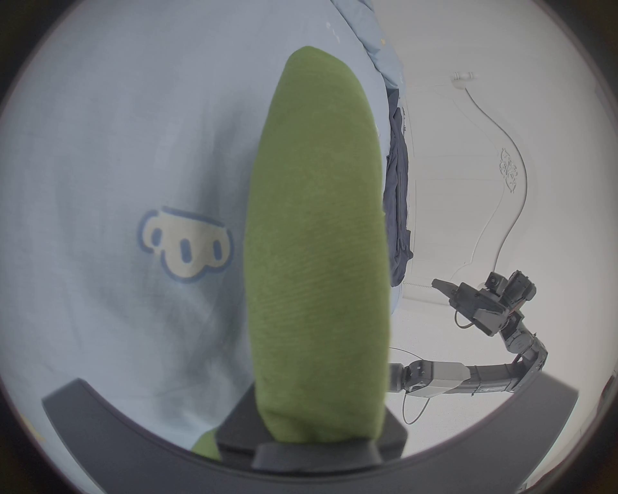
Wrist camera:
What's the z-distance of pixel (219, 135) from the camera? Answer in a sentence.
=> I'd say 8.3 centimetres.
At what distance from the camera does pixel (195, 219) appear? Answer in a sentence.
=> That's 8.1 centimetres.
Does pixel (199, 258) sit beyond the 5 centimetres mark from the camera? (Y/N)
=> Y
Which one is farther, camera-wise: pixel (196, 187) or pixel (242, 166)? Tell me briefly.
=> Probably pixel (242, 166).
